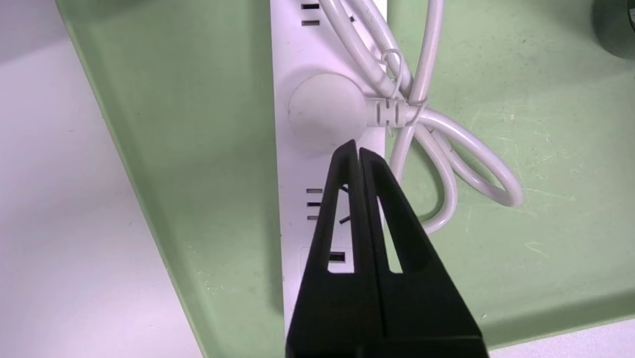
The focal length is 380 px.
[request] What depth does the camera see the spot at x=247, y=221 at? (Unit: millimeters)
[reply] 211 millimeters.
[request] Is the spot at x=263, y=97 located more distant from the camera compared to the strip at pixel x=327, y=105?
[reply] Yes.
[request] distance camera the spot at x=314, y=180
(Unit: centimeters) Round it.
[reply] 16 centimeters.
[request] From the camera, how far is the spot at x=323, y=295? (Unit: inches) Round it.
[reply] 3 inches.
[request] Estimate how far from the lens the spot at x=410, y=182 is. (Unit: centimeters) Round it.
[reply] 20 centimeters.
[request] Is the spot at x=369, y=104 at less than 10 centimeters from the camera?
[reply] No.
